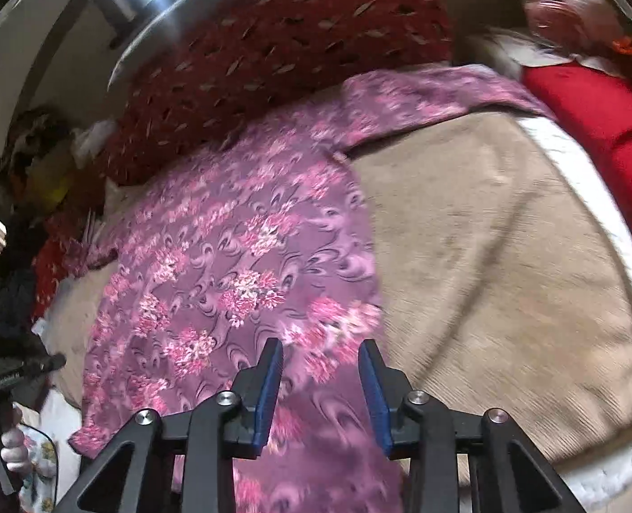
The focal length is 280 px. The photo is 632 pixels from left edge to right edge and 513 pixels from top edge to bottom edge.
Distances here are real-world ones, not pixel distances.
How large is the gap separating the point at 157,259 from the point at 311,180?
22.3 cm

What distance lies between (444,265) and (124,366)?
319mm

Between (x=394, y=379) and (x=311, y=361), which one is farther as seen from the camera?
(x=311, y=361)

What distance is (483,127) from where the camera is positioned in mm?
231

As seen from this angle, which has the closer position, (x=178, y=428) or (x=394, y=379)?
(x=178, y=428)

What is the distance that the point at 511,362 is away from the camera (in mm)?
122

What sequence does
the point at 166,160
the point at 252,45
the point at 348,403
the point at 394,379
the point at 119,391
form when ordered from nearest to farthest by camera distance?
the point at 394,379 < the point at 348,403 < the point at 119,391 < the point at 252,45 < the point at 166,160

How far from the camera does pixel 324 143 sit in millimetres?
312

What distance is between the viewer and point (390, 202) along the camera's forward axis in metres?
0.225

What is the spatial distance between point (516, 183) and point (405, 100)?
0.633 feet

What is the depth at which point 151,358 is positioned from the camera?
22.9 cm

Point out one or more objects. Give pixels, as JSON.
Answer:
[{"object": "bright red cloth", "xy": [602, 119]}]

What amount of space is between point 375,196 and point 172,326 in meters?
0.224

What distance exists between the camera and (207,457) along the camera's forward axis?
0.162ft

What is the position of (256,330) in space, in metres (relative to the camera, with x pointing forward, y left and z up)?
(0.200, 0.044, -0.055)

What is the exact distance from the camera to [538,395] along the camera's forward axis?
102 millimetres

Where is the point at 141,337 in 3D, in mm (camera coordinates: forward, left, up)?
(248, 189, -85)

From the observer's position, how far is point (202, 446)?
0.173 feet
